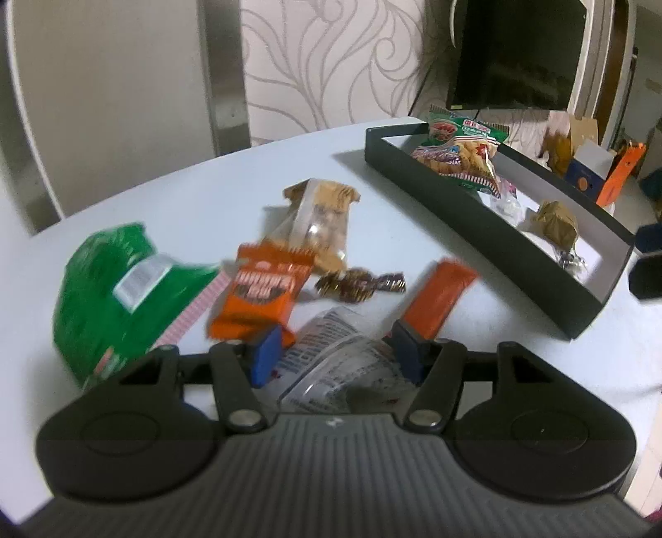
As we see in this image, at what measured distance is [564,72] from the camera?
0.78 metres

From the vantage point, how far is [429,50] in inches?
22.02

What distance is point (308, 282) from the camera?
0.700ft

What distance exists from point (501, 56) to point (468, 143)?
1.844 ft

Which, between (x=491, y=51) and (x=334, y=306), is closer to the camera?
(x=334, y=306)

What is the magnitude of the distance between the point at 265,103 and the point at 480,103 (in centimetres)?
52.9

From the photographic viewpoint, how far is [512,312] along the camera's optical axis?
0.20m

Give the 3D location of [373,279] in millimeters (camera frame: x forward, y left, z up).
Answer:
(201, -25, -16)

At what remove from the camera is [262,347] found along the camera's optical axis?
0.11 meters

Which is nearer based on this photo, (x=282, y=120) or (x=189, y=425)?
(x=189, y=425)

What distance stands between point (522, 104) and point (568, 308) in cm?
87.1

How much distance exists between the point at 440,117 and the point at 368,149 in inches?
3.95

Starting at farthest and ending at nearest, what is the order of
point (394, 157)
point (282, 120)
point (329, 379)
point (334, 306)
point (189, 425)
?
point (282, 120)
point (394, 157)
point (334, 306)
point (329, 379)
point (189, 425)

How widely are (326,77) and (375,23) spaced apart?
15.5 cm

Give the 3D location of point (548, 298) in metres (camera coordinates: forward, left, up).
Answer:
(0.188, -0.158, -0.032)

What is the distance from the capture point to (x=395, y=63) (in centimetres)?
54.5

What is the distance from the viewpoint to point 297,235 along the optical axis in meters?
0.21

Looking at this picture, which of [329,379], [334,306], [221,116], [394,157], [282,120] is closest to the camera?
[329,379]

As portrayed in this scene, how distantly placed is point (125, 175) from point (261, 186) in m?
0.24

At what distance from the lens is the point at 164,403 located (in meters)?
0.06

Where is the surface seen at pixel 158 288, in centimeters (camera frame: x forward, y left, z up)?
(13.4, 8.8, -1.6)

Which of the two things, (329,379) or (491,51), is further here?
(491,51)

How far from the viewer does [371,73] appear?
1.754ft
